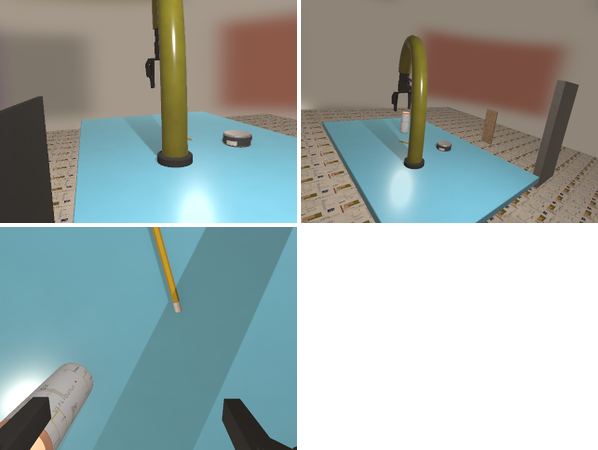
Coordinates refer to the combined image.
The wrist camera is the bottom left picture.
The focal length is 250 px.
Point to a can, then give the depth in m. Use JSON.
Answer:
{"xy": [62, 402], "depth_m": 0.244}

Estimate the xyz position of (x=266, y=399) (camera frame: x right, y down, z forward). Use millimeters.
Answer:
(155, 81, 326)

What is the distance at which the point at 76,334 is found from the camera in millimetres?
317

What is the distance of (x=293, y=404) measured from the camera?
32.6 cm

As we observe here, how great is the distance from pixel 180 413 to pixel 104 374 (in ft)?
0.379

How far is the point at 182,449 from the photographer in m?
0.353

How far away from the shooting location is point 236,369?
317 millimetres

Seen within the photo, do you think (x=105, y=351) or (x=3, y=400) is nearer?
(x=105, y=351)

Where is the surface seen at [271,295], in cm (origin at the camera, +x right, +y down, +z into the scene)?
(14.4, -5.0, 29.1)

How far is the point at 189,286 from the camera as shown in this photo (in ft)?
0.962

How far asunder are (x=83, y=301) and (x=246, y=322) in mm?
201

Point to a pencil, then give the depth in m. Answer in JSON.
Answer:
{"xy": [167, 268], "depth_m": 0.282}

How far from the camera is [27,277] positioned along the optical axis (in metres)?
0.301

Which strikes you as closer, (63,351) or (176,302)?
(176,302)

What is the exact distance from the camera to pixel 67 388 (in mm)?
265

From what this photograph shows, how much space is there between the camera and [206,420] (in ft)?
1.111

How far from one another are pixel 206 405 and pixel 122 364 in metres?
0.126

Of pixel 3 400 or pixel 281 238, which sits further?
pixel 3 400

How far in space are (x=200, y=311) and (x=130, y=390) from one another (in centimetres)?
13.8
